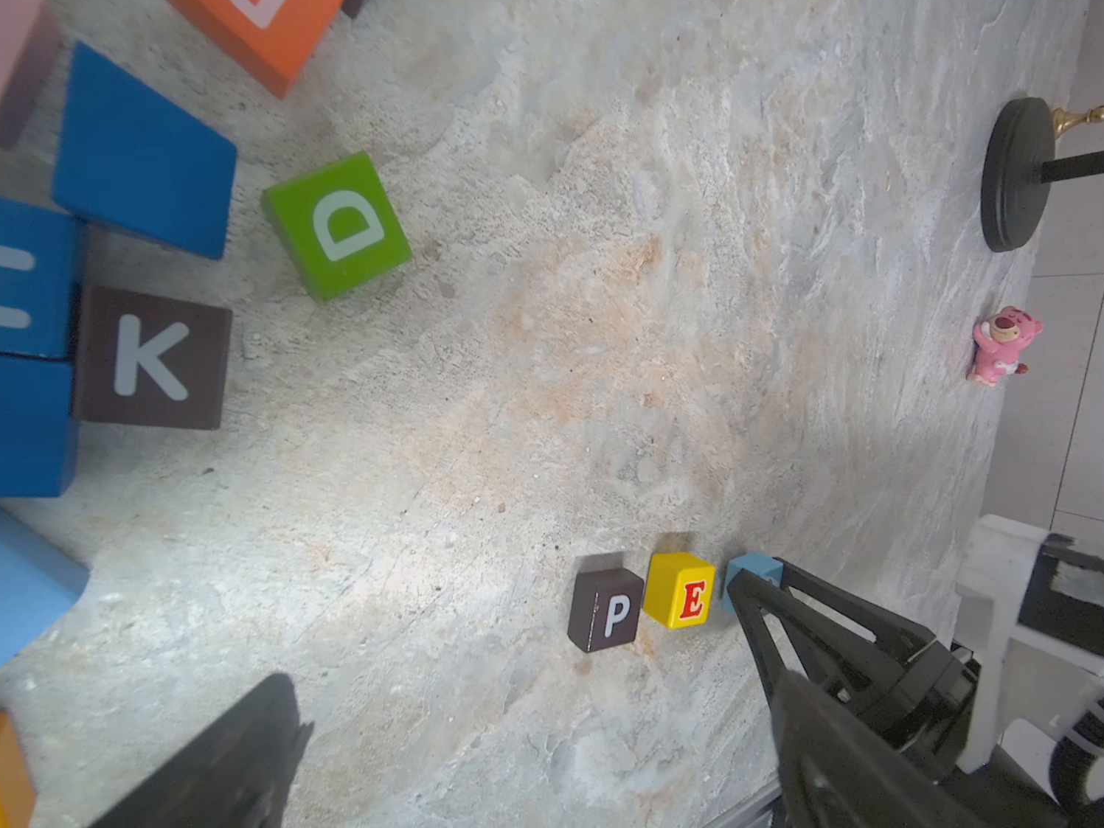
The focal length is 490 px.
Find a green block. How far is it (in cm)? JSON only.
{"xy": [330, 211], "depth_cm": 13.2}
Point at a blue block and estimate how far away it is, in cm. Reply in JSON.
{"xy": [143, 178], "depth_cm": 10.9}
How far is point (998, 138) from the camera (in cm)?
39.6
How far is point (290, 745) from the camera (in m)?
0.091
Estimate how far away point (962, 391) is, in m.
0.455
